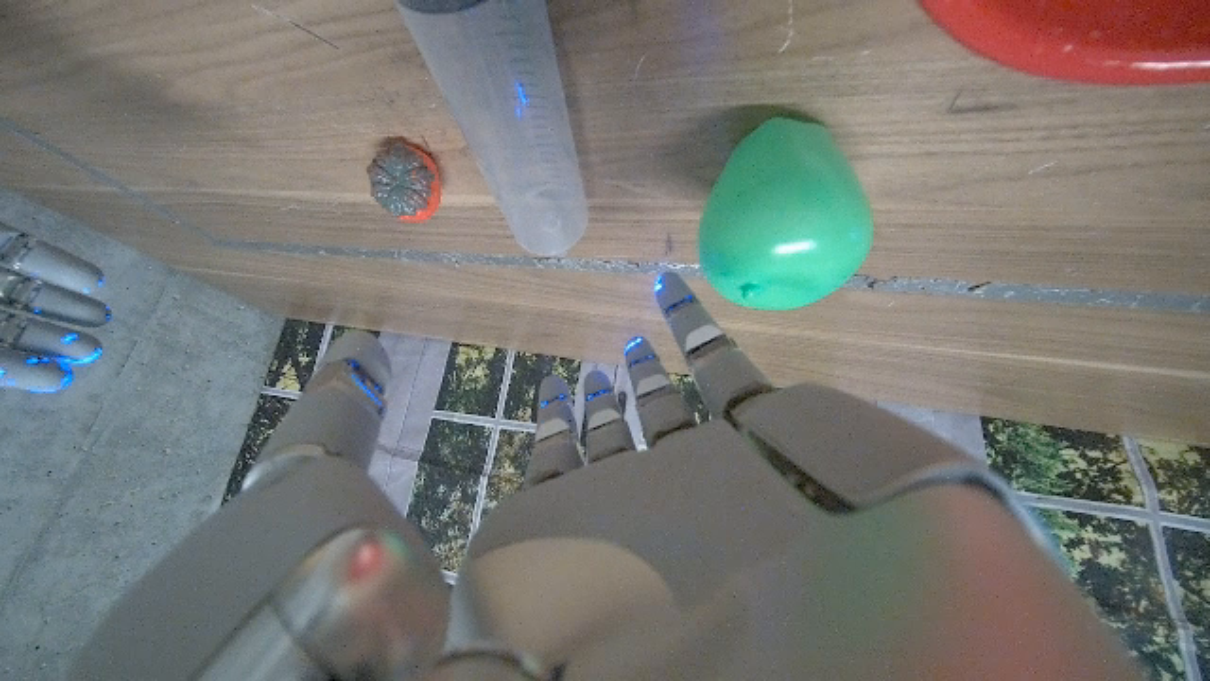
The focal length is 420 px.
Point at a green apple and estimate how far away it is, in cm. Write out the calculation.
Pixel: (785, 214)
Edges: (733, 148), (825, 296)
Apparent span = sqrt((825 - 733)^2 + (296 - 148)^2) = 174 px
Physical span: about 7.2 cm
Depth = focal length * physical span / apparent span = 420 * 7.2 / 174 = 17.4 cm
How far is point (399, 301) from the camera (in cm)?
55.3
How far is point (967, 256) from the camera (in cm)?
24.4
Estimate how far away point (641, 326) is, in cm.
44.5
